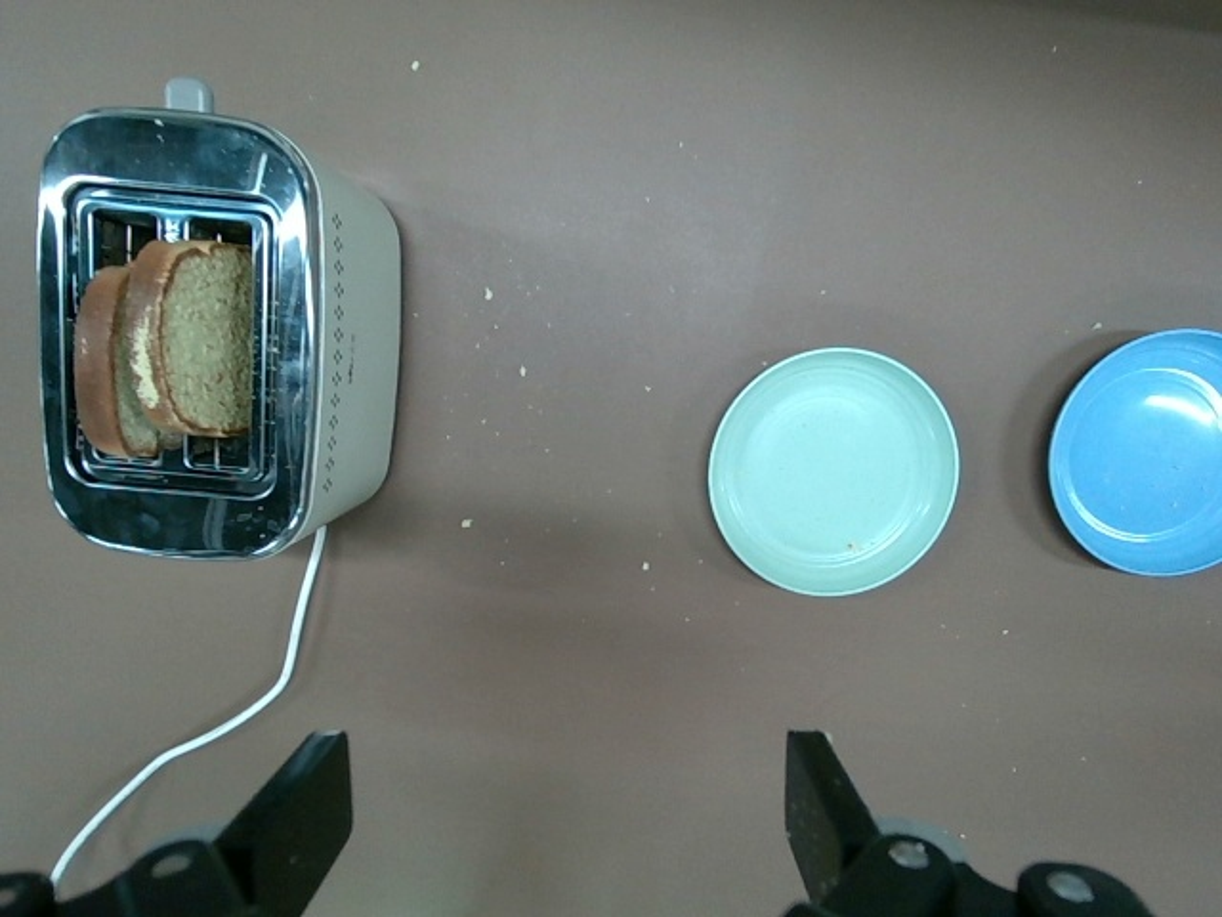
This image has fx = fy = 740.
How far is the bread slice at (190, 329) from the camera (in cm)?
38.7
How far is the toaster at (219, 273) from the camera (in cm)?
40.8
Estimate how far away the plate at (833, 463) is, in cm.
58.8
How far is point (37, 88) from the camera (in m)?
0.555
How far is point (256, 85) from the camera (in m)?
0.556
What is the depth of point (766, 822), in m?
0.653
